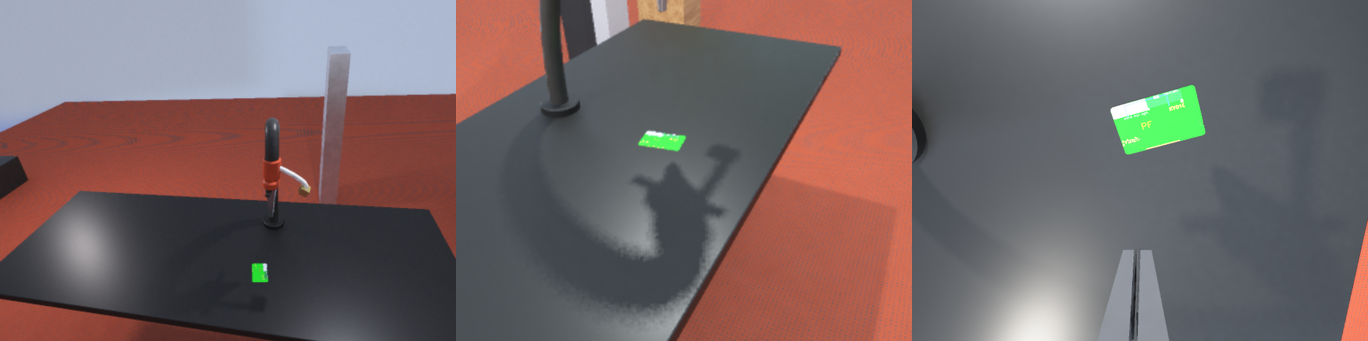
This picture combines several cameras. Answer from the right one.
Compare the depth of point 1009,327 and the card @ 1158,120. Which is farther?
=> My answer is point 1009,327.
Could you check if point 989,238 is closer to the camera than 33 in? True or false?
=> true
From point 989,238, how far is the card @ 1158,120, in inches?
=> Estimated: 10.1 in.
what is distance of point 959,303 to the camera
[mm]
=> About 514 mm.
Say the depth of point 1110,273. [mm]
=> About 480 mm.
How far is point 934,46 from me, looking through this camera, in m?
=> 0.345 m, roughly.
